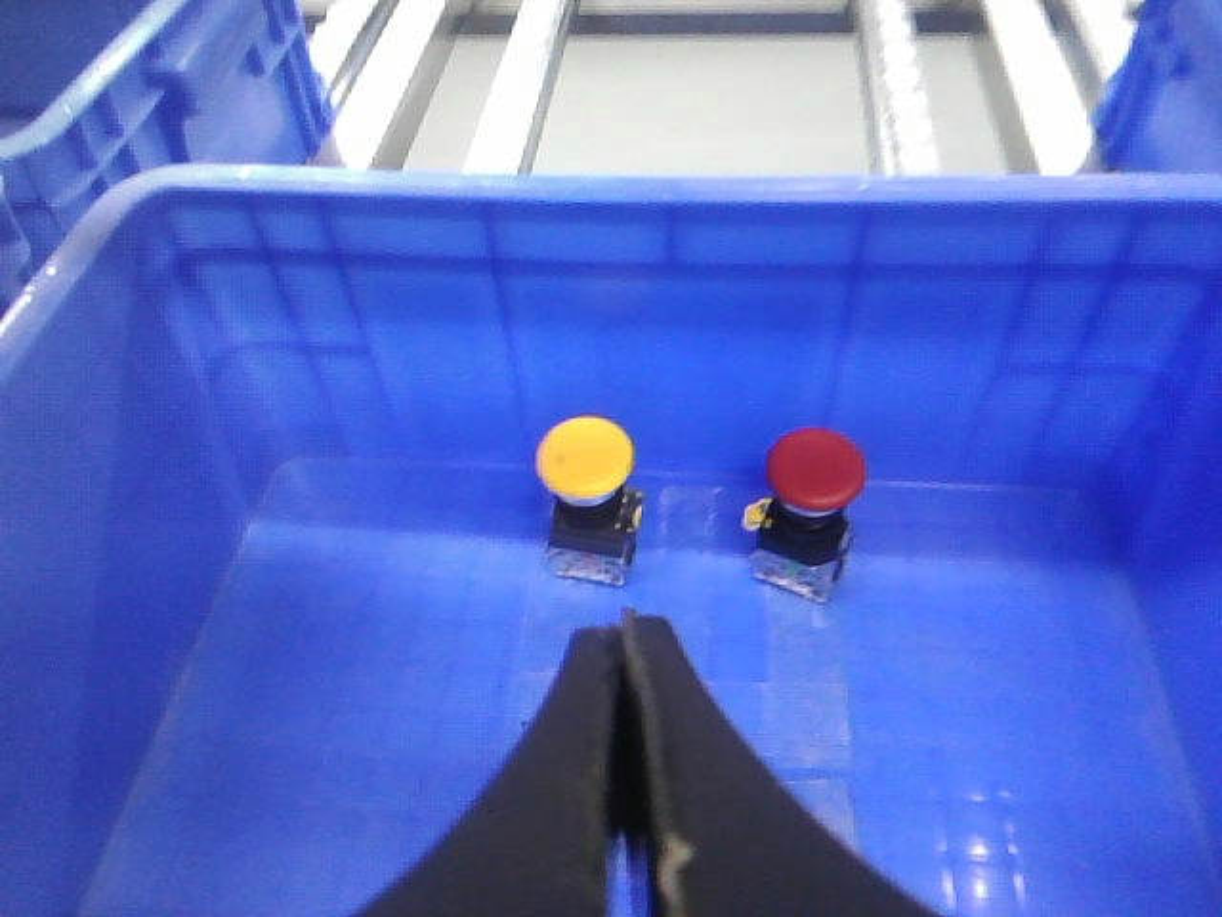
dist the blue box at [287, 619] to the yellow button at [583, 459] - 15.2 centimetres
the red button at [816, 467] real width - 3.6 centimetres
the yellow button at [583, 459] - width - 3.6 centimetres
